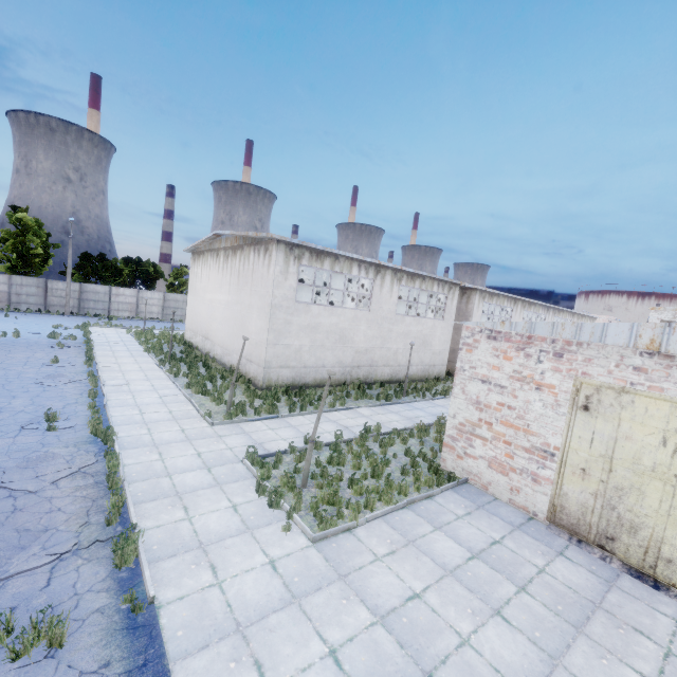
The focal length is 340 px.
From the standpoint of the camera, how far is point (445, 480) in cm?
1081

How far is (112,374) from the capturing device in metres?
17.5

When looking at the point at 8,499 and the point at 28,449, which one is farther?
the point at 28,449

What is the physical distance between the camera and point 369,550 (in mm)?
7254

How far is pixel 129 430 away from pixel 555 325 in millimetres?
13513

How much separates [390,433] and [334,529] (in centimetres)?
588

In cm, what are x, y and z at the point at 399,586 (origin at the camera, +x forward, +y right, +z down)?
(641, 115, 469)

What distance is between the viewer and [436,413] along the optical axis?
1828 cm

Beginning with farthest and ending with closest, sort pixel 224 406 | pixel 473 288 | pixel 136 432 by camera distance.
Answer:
pixel 473 288, pixel 224 406, pixel 136 432

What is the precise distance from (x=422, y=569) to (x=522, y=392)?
553 centimetres

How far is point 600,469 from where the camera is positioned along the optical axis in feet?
27.0

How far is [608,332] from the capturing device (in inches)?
315

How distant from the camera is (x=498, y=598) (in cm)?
644

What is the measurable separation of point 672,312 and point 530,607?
71208mm

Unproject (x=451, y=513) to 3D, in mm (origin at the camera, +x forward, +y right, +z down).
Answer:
(9031, 3006, 4671)

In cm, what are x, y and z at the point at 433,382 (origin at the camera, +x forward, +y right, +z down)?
(2517, 704, 326)

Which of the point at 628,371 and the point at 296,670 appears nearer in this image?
the point at 296,670

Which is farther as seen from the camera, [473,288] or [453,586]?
[473,288]

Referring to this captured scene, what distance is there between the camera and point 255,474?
953 centimetres

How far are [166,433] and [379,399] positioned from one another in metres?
11.1

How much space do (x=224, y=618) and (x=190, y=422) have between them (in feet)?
27.6

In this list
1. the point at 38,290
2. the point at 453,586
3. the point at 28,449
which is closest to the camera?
the point at 453,586

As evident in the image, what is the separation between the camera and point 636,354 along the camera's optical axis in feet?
25.6
